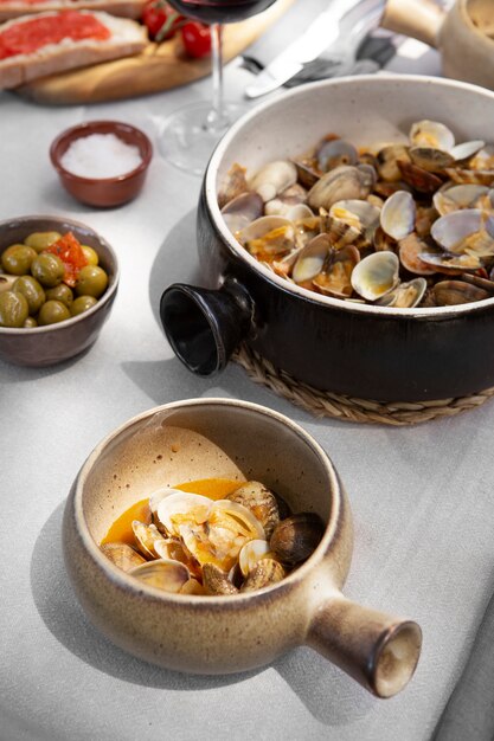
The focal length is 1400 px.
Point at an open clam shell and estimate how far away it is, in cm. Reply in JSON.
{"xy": [376, 275], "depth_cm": 79.9}
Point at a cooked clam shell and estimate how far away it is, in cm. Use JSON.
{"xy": [338, 187], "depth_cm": 85.0}
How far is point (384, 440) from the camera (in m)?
0.79
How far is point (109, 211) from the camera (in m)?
0.96
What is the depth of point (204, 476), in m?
0.74
